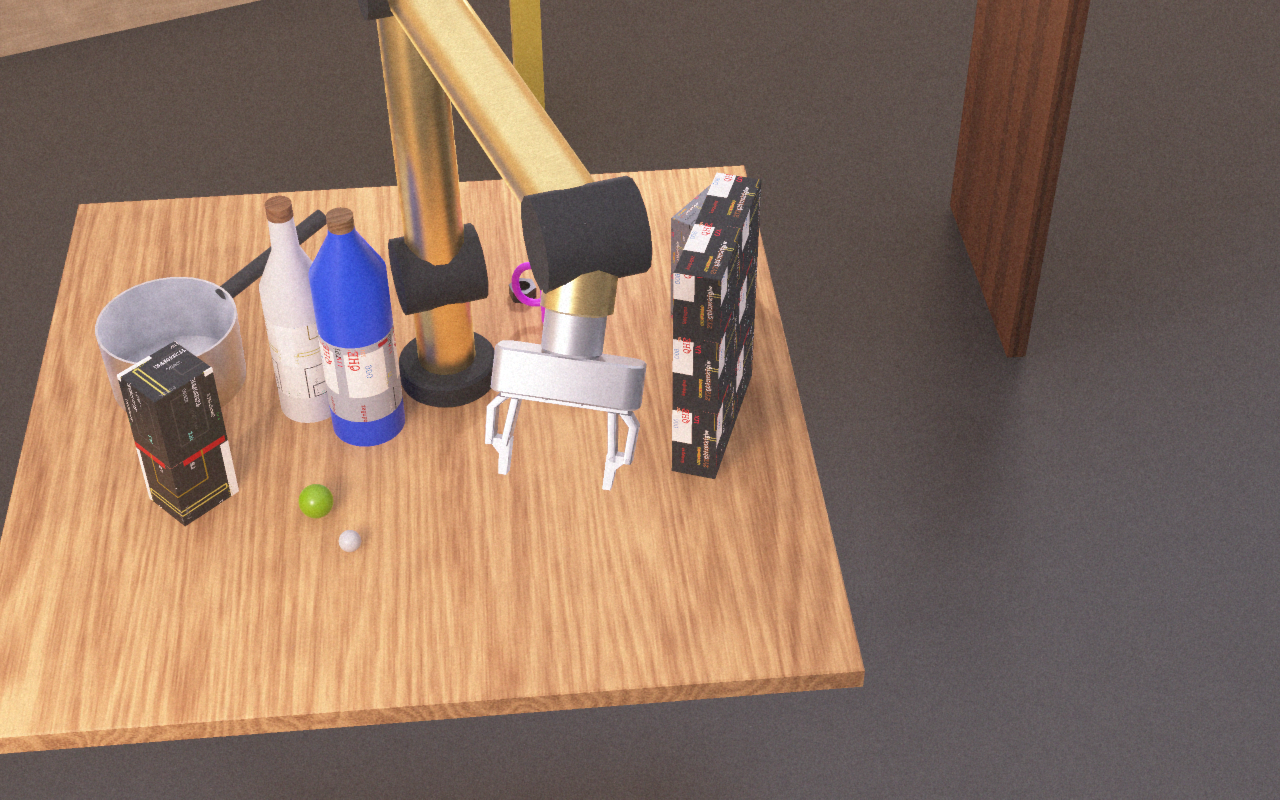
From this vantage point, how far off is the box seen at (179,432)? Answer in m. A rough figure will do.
That's 2.0 m.
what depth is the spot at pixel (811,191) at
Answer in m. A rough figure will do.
Roughly 3.8 m from the viewpoint.
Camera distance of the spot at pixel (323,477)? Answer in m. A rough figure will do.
That's 2.1 m.
